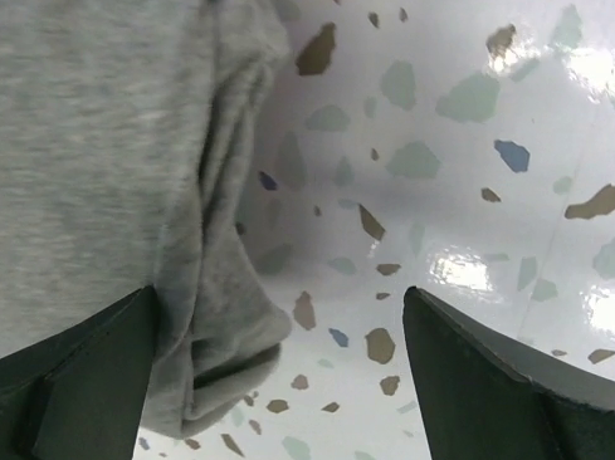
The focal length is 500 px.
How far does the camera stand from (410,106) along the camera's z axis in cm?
20.7

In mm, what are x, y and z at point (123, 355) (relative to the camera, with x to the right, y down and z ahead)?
(-43, 29, 112)

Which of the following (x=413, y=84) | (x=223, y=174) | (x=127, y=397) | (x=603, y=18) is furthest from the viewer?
(x=413, y=84)

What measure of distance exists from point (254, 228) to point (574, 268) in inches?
5.61

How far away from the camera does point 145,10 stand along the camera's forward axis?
0.384ft

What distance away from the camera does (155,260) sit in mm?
142

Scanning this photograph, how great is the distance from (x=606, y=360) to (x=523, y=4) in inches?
5.61

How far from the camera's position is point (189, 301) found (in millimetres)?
142

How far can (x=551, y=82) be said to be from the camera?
0.612 ft

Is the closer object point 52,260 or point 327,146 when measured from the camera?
point 52,260

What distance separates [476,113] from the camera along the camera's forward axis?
7.83 inches

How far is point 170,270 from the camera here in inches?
5.48

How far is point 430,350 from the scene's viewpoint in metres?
0.124

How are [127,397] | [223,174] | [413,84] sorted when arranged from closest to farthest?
[127,397] → [223,174] → [413,84]

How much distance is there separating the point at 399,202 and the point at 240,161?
0.320 feet

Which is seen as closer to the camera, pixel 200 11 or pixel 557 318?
pixel 200 11

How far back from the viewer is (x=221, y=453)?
0.977 ft

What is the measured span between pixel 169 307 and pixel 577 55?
6.54 inches

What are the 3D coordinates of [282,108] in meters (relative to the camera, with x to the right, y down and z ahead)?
(-0.012, -0.056, 0.229)

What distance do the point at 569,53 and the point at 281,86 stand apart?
0.115m

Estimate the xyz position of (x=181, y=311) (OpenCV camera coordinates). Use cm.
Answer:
(-3.7, 2.4, 14.3)

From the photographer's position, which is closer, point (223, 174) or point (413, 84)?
point (223, 174)

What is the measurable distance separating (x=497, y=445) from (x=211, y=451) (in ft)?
0.838
